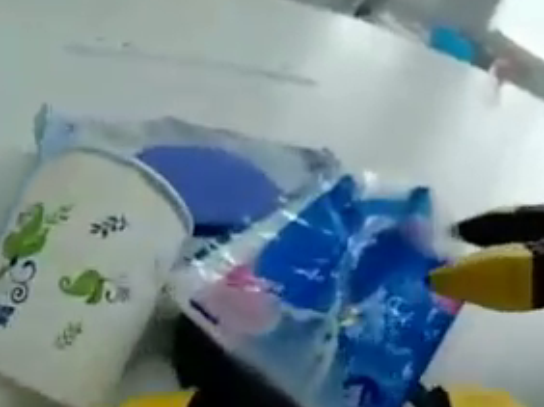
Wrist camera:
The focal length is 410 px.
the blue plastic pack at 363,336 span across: 10.3 centimetres
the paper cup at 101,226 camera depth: 11.5 centimetres
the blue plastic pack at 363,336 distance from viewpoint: 16.4 centimetres
